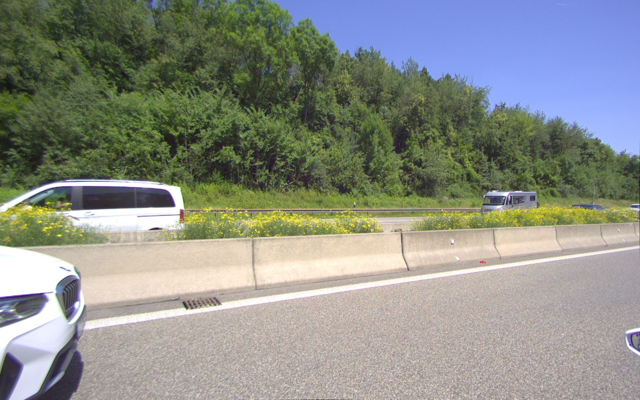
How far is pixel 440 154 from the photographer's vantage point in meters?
54.6

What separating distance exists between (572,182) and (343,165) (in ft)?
212

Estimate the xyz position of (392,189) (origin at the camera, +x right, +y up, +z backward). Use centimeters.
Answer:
(899, 160, -4206)

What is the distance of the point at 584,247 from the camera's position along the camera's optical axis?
1126cm

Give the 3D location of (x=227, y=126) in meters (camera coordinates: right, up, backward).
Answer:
(-9.19, 7.07, -31.85)

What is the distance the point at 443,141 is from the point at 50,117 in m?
55.6

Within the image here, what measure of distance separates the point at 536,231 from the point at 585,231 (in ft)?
11.4

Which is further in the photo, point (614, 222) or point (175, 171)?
point (175, 171)

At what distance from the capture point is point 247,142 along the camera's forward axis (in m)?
31.7

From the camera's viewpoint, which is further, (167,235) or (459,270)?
(459,270)

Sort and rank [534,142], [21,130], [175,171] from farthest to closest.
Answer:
[534,142] → [175,171] → [21,130]

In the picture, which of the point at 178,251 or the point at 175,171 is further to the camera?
the point at 175,171

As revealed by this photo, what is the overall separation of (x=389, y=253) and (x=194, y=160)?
2820 cm

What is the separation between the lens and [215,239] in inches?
212

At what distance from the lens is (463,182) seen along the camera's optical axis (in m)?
53.3

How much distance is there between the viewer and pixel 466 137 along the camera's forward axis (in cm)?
6431

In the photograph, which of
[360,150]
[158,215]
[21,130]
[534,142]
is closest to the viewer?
[158,215]

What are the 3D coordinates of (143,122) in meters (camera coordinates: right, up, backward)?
(-15.53, 6.65, -28.47)

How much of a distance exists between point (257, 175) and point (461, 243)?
27277 millimetres

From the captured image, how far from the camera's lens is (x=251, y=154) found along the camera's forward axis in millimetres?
35178

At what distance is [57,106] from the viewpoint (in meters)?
24.8

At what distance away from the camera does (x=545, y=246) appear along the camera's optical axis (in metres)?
10.5

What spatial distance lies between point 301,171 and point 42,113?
2348 centimetres
